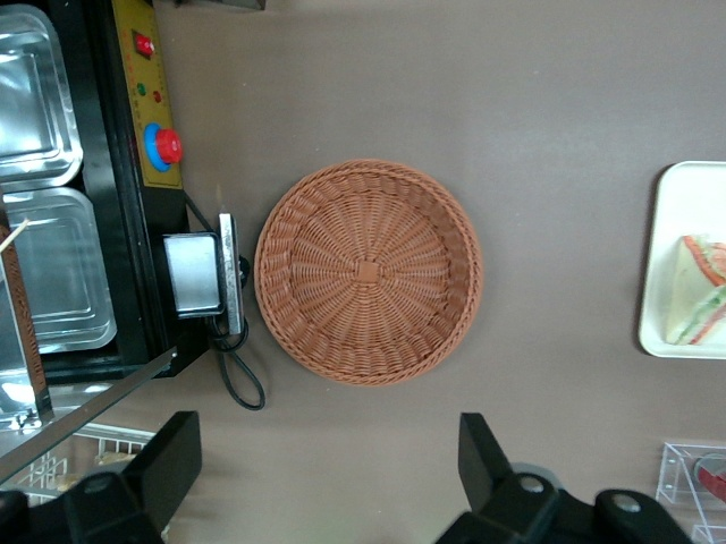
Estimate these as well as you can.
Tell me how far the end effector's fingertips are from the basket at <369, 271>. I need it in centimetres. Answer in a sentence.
The gap between the jaw tips and the basket at <369, 271> is about 43.7 cm.

